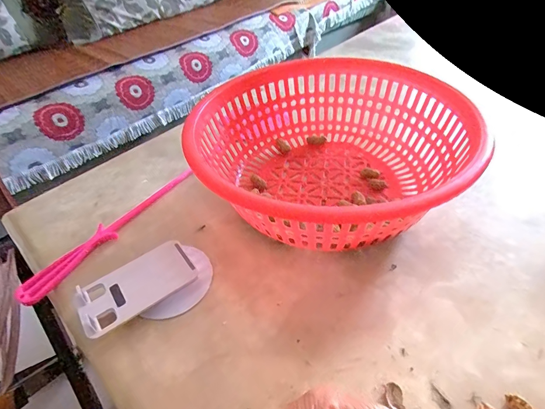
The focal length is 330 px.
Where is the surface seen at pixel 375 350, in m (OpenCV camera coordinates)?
(0.096, 0.136, 0.309)

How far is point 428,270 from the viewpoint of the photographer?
368mm

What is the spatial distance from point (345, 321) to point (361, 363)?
43mm

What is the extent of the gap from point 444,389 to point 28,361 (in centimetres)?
88.9

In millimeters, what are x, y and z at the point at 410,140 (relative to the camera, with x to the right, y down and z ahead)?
(201, -93, 485)

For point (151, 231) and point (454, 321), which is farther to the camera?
point (151, 231)

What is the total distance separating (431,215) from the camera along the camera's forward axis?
0.425m

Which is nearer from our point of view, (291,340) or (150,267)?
(291,340)

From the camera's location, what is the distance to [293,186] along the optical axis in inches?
18.86

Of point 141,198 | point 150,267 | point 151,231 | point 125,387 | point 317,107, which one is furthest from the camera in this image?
point 317,107

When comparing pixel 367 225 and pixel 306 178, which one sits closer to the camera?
pixel 367 225

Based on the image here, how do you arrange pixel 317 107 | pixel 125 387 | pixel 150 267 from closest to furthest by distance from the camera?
pixel 125 387 < pixel 150 267 < pixel 317 107

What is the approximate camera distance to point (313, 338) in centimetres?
32.2

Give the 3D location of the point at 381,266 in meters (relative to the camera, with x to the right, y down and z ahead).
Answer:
(0.124, 0.070, 0.378)

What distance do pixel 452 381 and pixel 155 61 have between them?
48.14 inches

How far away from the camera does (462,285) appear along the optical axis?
35.2cm

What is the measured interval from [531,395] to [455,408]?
0.217 feet

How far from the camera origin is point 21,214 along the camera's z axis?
462mm

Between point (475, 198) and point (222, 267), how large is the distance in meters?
0.345

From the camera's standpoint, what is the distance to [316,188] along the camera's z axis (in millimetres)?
469

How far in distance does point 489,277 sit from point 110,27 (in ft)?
5.266

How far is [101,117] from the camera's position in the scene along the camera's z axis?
104.2 cm

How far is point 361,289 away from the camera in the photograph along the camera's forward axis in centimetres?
36.2
